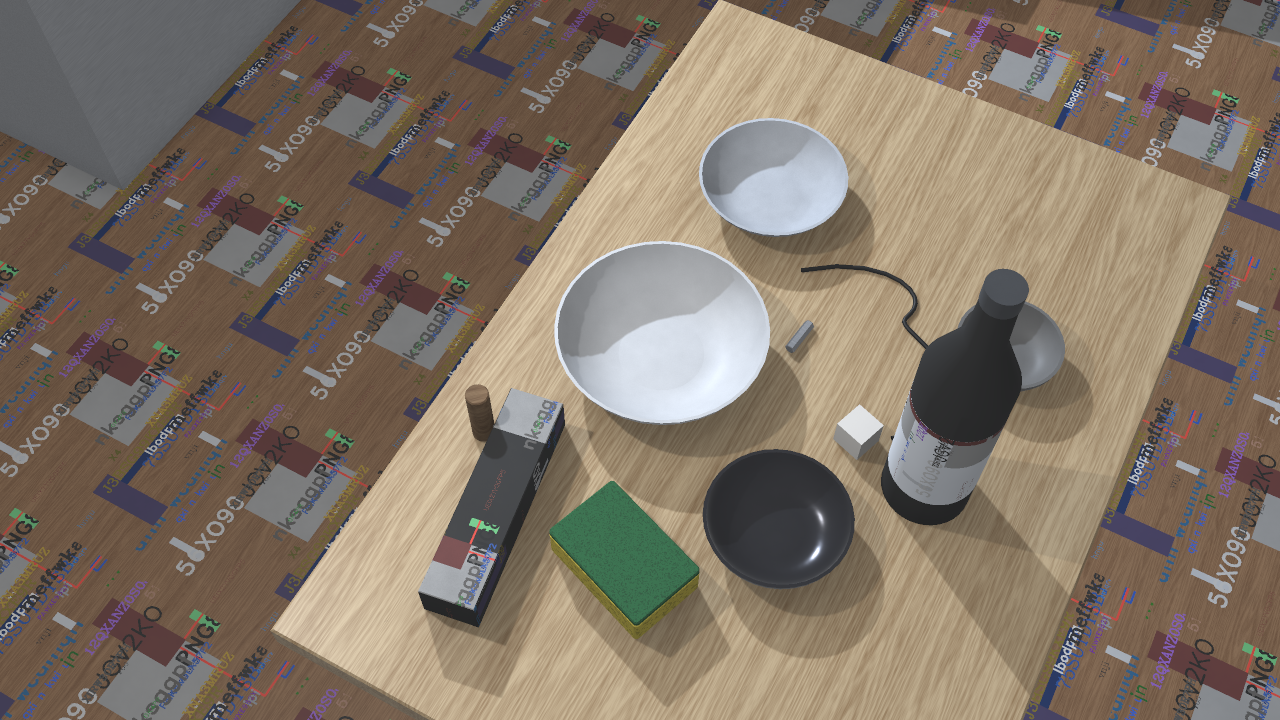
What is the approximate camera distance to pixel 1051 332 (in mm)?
1235

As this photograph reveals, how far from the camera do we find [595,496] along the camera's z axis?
3.715 ft

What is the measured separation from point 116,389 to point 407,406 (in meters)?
0.462

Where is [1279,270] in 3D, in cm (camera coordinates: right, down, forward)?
(106.7, -14.9, 229.4)

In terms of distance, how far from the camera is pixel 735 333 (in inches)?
48.90

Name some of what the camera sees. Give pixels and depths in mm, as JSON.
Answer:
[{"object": "cube", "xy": [858, 432], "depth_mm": 1174}]

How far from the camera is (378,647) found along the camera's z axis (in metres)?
1.103

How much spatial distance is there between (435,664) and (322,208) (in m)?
1.407

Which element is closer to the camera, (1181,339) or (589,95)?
(1181,339)

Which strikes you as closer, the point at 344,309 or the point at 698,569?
the point at 698,569

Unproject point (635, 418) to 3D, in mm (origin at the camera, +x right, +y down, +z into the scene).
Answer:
(-4, 49, 1161)

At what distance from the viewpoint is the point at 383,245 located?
2.314 m

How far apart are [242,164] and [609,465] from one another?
57.18 inches

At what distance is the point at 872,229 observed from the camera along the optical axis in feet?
4.335

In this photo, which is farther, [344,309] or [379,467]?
[344,309]

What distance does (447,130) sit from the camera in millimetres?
2445

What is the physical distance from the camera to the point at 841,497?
114.5 centimetres

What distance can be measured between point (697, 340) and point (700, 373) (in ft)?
0.115
